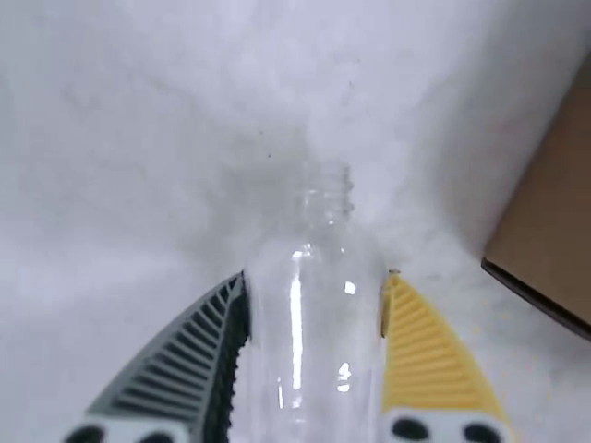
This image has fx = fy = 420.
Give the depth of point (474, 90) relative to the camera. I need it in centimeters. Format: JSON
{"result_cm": 13.4}
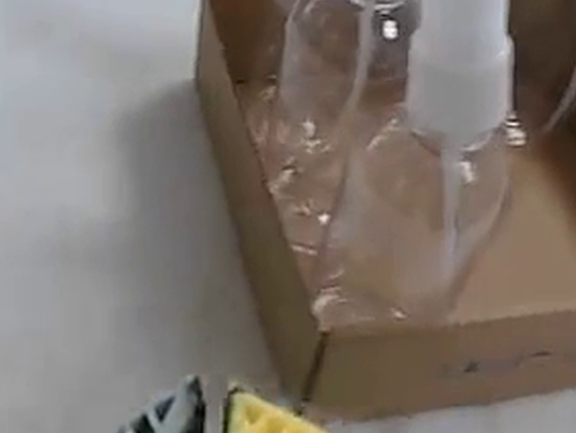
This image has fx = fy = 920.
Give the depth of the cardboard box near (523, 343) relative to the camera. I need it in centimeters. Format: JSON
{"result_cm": 26.3}
